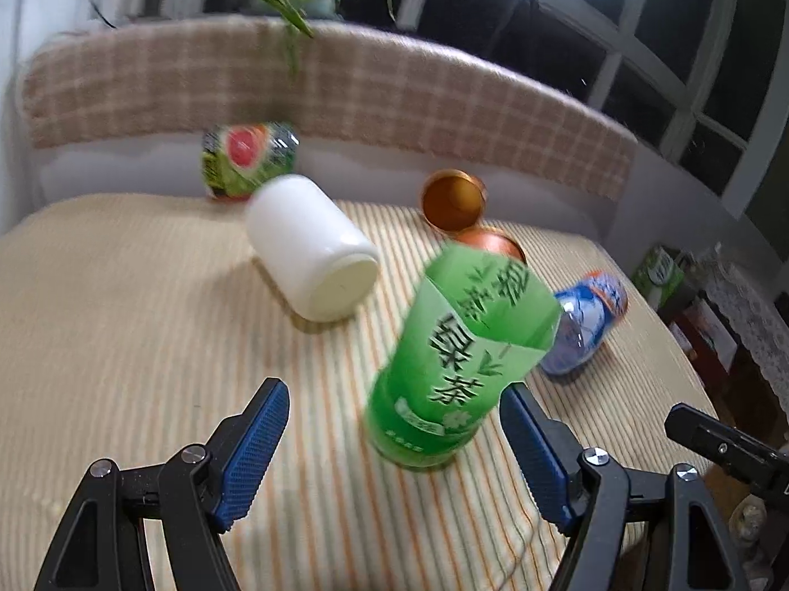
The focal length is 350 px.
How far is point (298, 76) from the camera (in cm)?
30.7
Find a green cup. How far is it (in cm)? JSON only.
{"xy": [460, 368], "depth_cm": 12.3}
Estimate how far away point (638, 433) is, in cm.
23.8
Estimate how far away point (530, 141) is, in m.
0.42
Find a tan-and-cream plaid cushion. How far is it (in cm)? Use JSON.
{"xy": [334, 90], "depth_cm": 32.8}
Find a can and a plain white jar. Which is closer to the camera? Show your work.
Can: at (247, 160), depth ~ 29.8 cm
Plain white jar: at (314, 253), depth ~ 21.1 cm
Depths: 21.1 < 29.8
Closer: plain white jar
